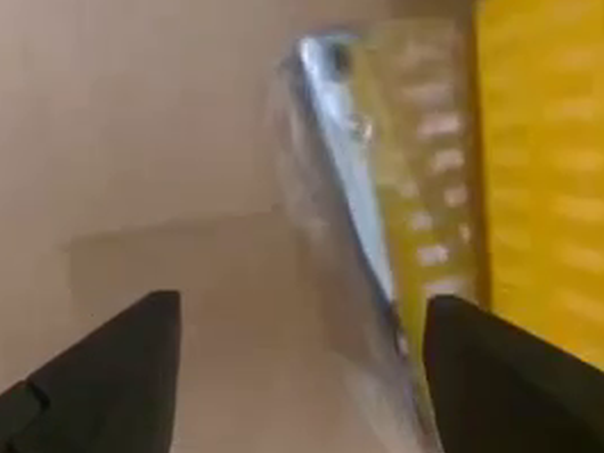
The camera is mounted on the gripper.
Work out how far the point at 249,169 is from the camera's viewpoint. A rough figure will do. Tell me briefly. Answer: Close to 5 inches.
Work out how far the point at 372,365 is from the camera's viewpoint. A rough figure will do. Tell me briefly. Answer: Close to 6 inches.
Work out how far the point at 251,333 is from the camera's viewpoint. A rough figure will do. Tell me briefly. Answer: Close to 5 inches.
Work out how far the point at 308,101 is from the camera's viewpoint. A rough figure will do. Tell me briefly. Answer: Close to 5 inches.
Work out how far the point at 447,21 is from the camera's viewpoint. A rough figure will do. Tell me briefly. Answer: Close to 6 inches.
Work out how far the point at 156,110 is from the camera's viewpoint. A rough figure will do. Tell me briefly. Answer: Close to 5 inches.
Is it more than 2 inches from the camera to the point at 55,333? (yes/no) Answer: Yes.
